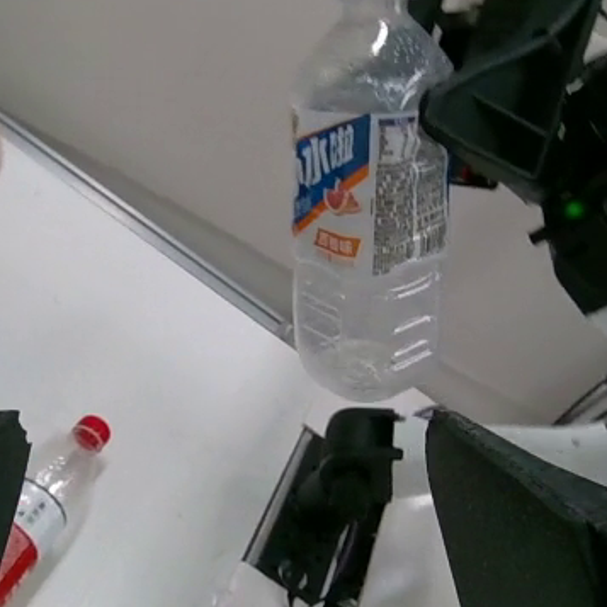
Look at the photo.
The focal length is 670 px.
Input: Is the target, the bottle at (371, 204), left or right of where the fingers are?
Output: Right.
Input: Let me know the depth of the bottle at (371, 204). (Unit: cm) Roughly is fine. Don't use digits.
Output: Twenty-seven centimetres.
